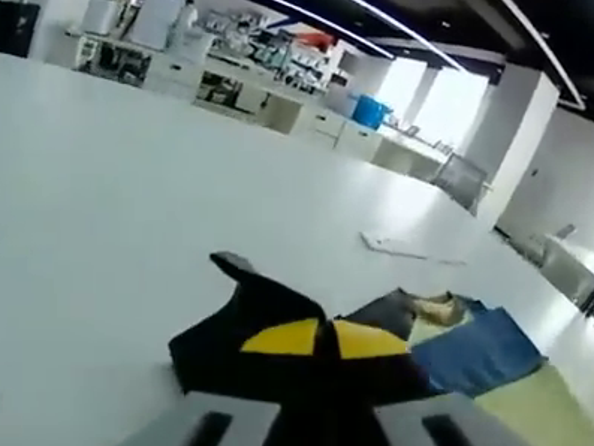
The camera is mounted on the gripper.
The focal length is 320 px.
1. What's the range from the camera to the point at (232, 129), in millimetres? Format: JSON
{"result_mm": 807}
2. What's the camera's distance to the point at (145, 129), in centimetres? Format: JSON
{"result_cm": 56.8}
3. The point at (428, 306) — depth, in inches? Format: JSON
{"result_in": 16.3}
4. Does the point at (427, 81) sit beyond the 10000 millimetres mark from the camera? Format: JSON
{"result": false}
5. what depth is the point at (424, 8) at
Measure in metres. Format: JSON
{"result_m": 3.690}
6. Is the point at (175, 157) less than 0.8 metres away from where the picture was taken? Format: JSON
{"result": true}
